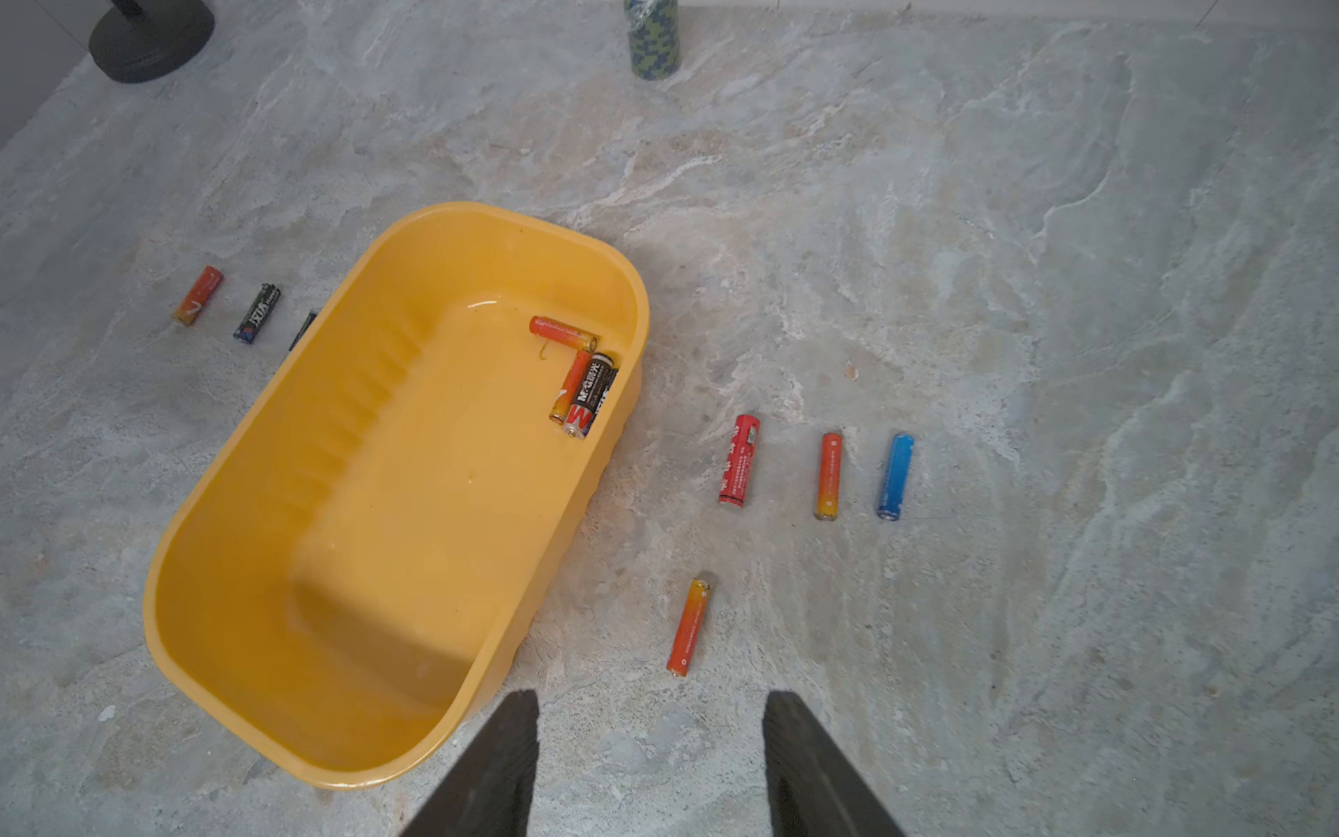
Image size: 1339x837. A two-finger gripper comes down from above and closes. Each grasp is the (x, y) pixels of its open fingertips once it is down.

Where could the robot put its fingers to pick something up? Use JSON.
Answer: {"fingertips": [[861, 467], [924, 488]]}

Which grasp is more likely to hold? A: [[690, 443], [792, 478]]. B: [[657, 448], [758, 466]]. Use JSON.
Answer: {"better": "A", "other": "blocked"}

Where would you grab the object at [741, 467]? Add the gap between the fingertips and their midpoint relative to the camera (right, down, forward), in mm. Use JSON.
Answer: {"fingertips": [[709, 455], [771, 472]], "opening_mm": 34, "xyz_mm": [51, 11, 261]}

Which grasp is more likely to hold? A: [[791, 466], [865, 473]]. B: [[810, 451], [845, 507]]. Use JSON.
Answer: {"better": "A", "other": "slips"}

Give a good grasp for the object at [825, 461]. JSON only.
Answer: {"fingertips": [[796, 474], [858, 483]]}

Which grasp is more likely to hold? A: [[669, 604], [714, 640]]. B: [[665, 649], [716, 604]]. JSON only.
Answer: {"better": "A", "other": "slips"}

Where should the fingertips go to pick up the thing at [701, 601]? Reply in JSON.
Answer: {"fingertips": [[660, 614], [723, 640]]}

